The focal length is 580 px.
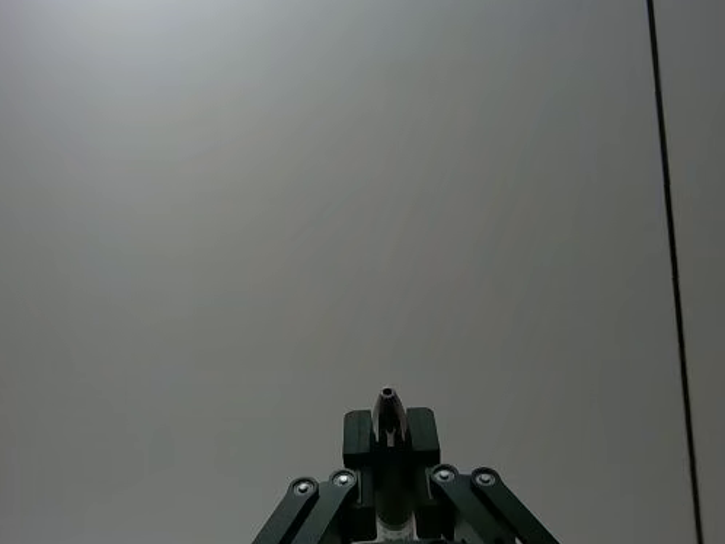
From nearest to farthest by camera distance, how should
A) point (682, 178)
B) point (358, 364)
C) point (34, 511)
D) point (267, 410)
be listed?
point (682, 178)
point (358, 364)
point (267, 410)
point (34, 511)

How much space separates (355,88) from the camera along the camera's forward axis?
0.52 m

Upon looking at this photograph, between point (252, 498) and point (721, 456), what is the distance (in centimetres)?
45.3

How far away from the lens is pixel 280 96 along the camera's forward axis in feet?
1.84

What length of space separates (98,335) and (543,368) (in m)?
0.54

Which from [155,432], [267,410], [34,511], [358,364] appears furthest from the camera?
[34,511]

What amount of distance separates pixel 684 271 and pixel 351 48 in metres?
0.34

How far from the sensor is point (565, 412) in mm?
461

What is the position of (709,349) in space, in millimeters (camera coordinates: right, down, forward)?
(250, 56, 406)

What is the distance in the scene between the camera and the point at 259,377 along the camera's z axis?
611mm

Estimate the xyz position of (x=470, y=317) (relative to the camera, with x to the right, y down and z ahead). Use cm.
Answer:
(9.3, 3.9, 49.3)

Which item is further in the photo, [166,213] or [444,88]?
[166,213]

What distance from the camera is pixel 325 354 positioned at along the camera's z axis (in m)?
0.57

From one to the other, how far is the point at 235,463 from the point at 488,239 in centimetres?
37.7

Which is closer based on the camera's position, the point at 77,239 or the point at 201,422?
the point at 201,422

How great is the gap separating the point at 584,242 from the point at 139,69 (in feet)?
1.67

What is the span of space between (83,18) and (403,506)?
2.347 ft

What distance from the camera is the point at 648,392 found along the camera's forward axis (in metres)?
0.43

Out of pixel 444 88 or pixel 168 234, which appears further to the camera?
pixel 168 234

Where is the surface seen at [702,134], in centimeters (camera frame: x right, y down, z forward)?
(23.9, -9.7, 39.2)

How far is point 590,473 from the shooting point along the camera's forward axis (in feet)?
1.50

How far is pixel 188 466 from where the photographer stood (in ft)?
2.20

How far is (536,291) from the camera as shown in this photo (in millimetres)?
464
